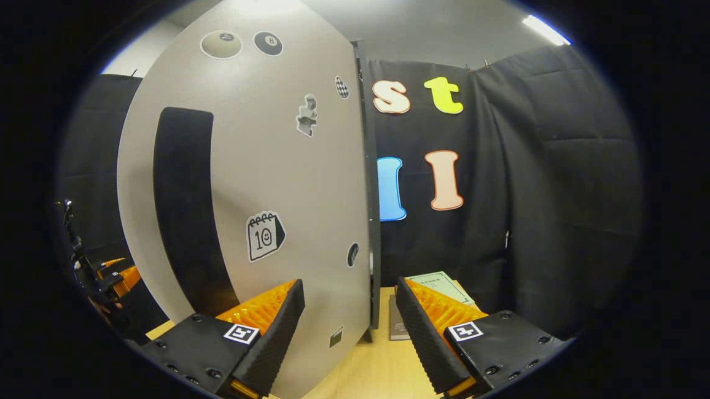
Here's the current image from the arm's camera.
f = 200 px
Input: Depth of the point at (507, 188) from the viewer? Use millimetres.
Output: 674 millimetres or so.
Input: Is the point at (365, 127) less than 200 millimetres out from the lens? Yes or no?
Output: No
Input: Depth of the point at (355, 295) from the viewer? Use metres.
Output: Approximately 0.31 metres.
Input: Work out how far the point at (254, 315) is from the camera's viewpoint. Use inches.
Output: I'd say 3 inches.
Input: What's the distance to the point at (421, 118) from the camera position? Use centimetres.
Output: Close to 81 centimetres.
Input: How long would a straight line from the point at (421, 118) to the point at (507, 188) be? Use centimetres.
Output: It's about 54 centimetres.
